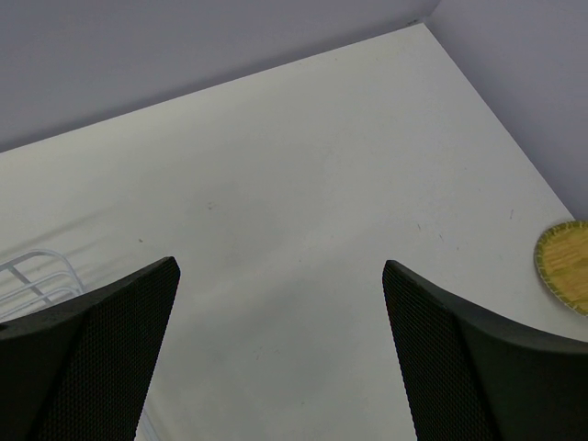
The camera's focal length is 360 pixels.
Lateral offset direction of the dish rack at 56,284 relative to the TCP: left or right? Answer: left
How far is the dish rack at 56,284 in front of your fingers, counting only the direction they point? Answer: about 8 centimetres
